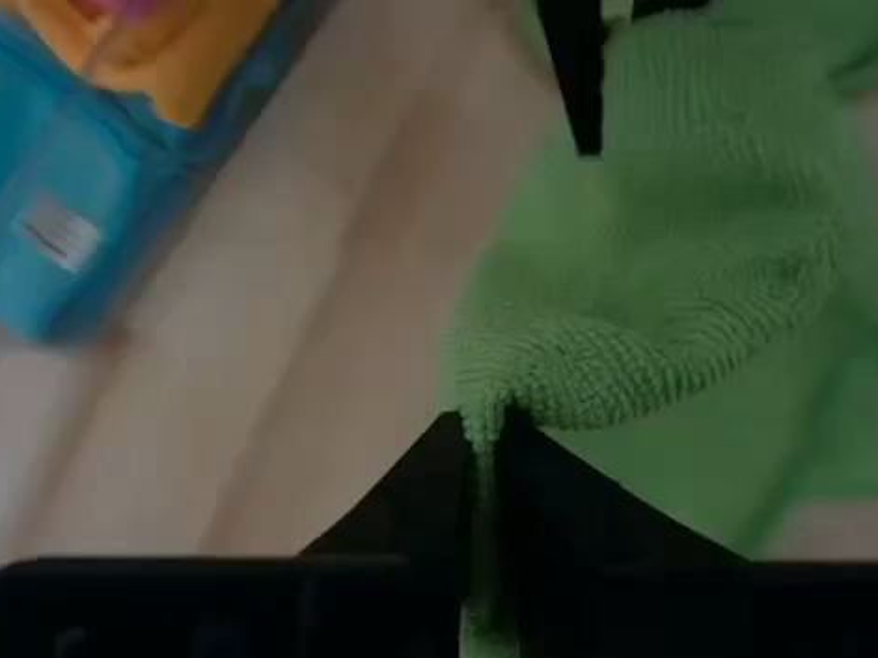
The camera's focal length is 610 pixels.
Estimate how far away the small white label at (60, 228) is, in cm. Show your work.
True size: about 2.0 cm
Opposite edges: (43, 255), (71, 213)
Apparent size = sqrt((71 - 43)^2 + (255 - 213)^2) = 50 px
Distance = focal length * true size / apparent size = 610 * 2.0 / 50 = 24.4 cm
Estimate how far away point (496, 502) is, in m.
0.091
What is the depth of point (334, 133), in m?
0.250
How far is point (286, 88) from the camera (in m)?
0.257
